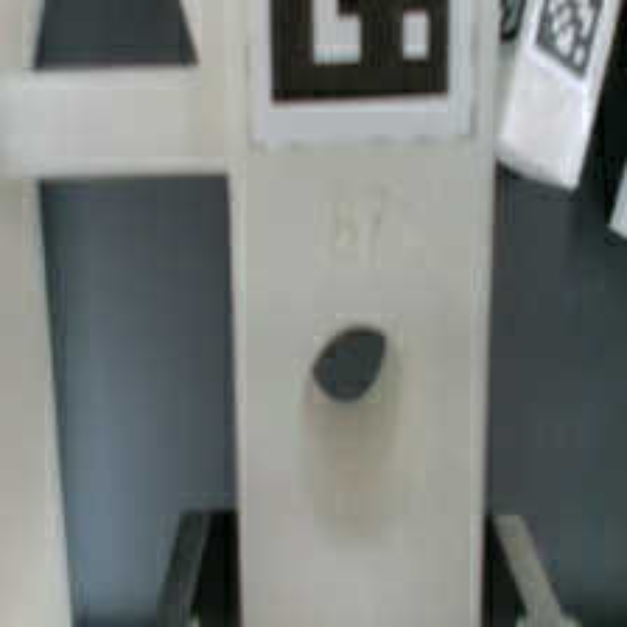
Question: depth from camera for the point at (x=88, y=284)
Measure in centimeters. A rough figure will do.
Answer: ~17 centimeters

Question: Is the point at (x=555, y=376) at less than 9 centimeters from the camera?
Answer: No

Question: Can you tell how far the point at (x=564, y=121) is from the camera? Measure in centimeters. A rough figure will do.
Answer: ~15 centimeters

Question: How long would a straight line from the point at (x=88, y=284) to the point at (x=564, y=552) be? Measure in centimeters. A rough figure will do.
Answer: ~21 centimeters

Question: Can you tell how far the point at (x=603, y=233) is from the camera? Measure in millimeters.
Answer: ~184 millimeters

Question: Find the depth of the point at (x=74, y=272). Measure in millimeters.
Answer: ~173 millimeters

